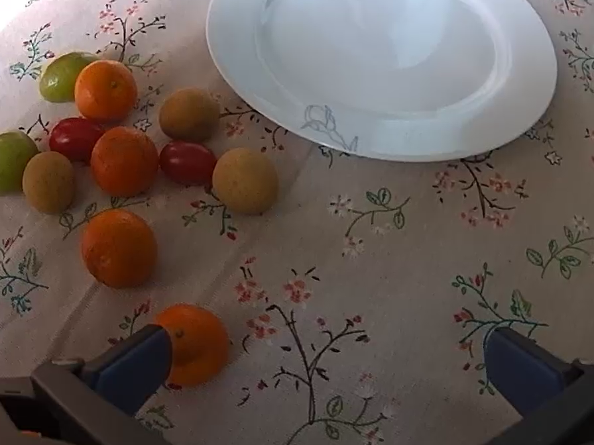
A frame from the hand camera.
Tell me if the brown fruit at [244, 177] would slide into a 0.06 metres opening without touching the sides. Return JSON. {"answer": true}
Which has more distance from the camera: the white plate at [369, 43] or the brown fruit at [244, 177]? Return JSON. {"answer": "white plate"}
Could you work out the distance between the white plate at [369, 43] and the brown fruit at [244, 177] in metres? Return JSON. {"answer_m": 0.120}
